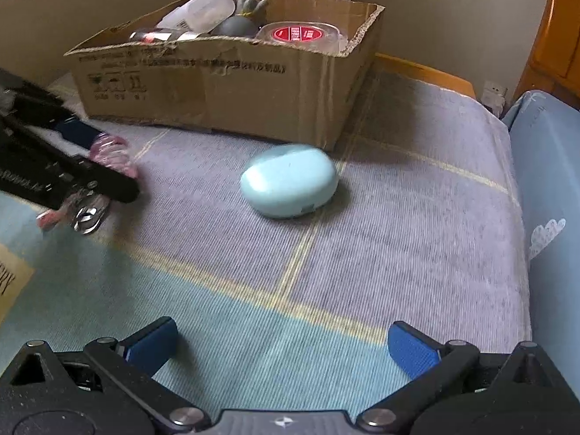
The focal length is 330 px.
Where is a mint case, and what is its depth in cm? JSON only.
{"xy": [289, 186], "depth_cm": 18.1}
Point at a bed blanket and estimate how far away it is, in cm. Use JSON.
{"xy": [404, 244], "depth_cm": 18.4}
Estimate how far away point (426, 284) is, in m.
0.17
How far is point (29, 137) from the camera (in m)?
0.12
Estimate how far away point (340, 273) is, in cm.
17.2
